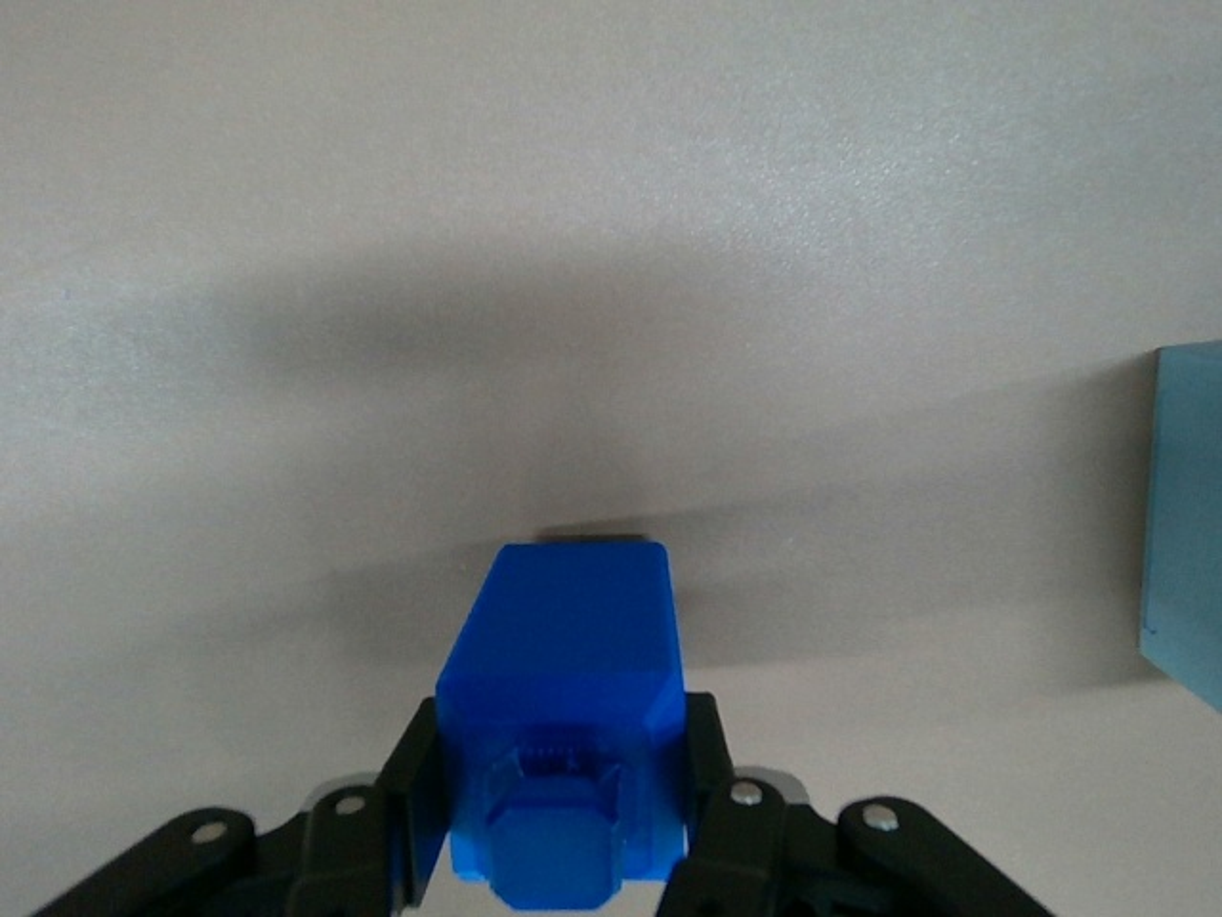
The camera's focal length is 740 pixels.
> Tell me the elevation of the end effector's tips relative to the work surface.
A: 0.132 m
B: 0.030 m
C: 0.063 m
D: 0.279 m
C: 0.063 m
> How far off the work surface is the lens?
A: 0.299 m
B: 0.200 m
B: 0.200 m
